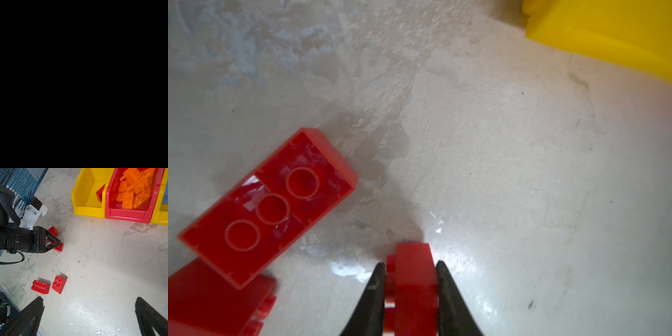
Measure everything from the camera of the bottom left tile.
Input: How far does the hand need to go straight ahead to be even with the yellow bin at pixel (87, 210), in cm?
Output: 27.4
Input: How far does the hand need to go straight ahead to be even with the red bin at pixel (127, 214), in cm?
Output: 20.8
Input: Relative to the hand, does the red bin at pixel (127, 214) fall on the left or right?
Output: right
